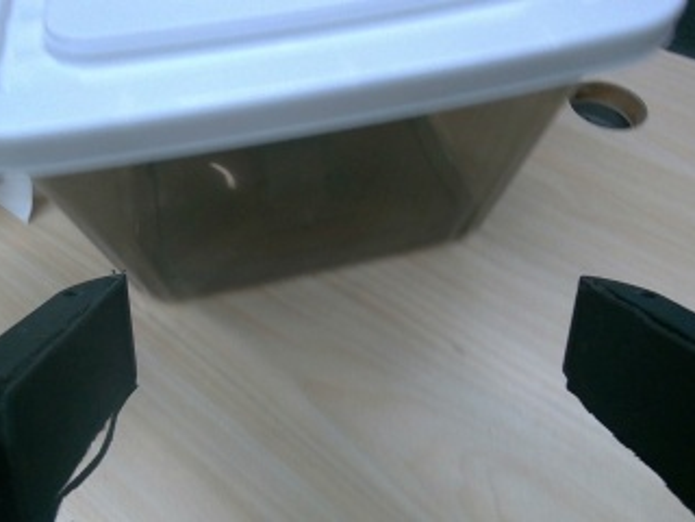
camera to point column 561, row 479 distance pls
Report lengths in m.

0.20 metres.

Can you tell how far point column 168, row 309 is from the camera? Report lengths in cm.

23 centimetres.

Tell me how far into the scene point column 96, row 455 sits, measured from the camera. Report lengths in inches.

8 inches.

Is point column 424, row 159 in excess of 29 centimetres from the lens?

No.

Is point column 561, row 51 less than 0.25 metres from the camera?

Yes.

